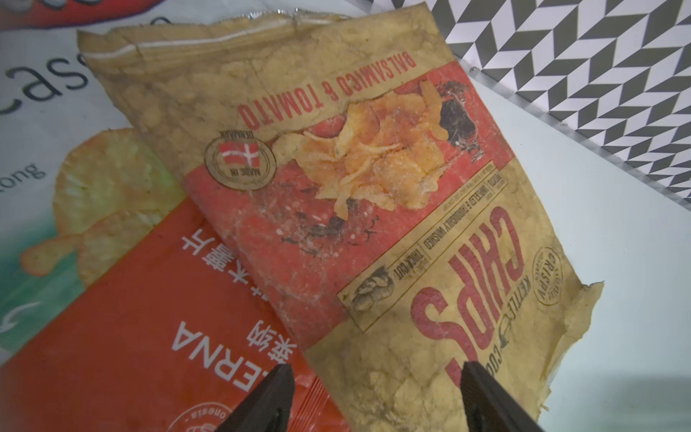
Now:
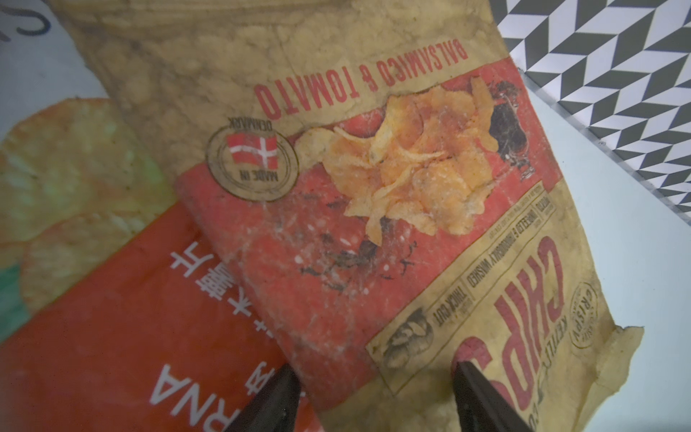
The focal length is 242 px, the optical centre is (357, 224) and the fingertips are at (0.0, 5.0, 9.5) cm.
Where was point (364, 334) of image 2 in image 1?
[335, 286]
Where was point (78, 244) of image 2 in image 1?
[115, 235]
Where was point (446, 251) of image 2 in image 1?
[405, 222]
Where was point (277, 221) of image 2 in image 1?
[261, 204]
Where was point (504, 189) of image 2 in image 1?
[456, 170]
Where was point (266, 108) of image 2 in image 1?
[247, 122]
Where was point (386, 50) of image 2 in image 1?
[344, 67]
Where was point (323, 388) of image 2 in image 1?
[305, 328]
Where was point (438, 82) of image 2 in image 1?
[391, 88]
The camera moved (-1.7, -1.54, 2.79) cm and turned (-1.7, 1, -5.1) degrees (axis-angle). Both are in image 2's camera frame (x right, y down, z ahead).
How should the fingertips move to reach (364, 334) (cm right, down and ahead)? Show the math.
In image 1: (335, 286)
Lens distortion: small
With the camera's turn undone = (335, 286) rotated by (1.7, -1, 5.1) degrees = (326, 276)
Parallax in y = 276 - 334 = -58 px
Pixels from centre = 276 - 224 = 52 px
Depth = (focal length * move down - pixels from centre * move ahead) / parallax = (242 * (-1.54) - 52 * 2.79) / (-58) = (-372.68 - 145.08) / (-58) = -517.76 / (-58) = 8.9 cm
Right of the camera: about 0.2 cm
Down from the camera: about 3.8 cm
Offset = (right, down, depth) - fingertips = (0.2, 3.8, 8.9) - (0.0, 5.0, 9.5) = (0.2, -1.2, -0.6) cm
Is that point where the fingertips would close? maybe
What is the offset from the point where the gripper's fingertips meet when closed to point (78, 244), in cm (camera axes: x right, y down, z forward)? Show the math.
In image 1: (115, 235)
Lens distortion: small
With the camera's turn undone = (115, 235) rotated by (1.7, -1, 5.1) degrees = (107, 206)
Parallax in y = 206 - 244 = -38 px
Pixels from centre = 206 - 224 = -18 px
Depth = (focal length * move down - pixels from centre * move ahead) / parallax = (242 * (-1.54) - (-18) * 2.79) / (-38) = (-372.68 - (-50.22)) / (-38) = -322.46 / (-38) = 8.5 cm
Right of the camera = (x - centre x) * depth / focal length = (78 - 357) * 8.5 / 242 = -9.8 cm
Down from the camera = (y - centre y) * depth / focal length = (244 - 224) * 8.5 / 242 = 0.7 cm
Offset = (right, down, depth) - fingertips = (-9.8, 0.7, 8.5) - (0.0, 5.0, 9.5) = (-9.8, -4.3, -1.0) cm
Is that point where the fingertips would close? no
